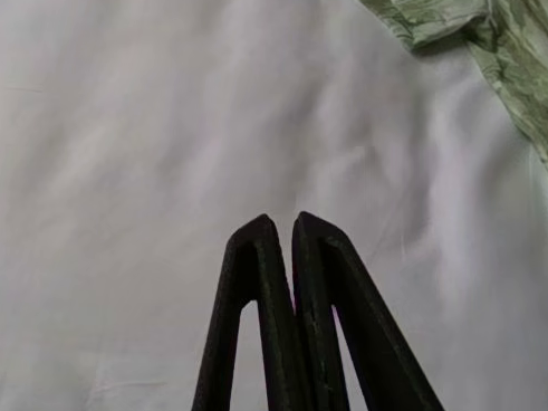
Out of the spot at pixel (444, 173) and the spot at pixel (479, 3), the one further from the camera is the spot at pixel (479, 3).
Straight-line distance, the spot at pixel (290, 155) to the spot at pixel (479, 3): 7 inches.
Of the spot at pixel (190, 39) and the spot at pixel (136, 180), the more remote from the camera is the spot at pixel (190, 39).
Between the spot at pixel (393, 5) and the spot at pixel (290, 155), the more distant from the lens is the spot at pixel (393, 5).
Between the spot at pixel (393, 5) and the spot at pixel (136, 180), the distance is 9 inches.
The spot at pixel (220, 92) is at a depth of 16 inches.
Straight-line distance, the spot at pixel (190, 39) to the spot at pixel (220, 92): 2 inches.
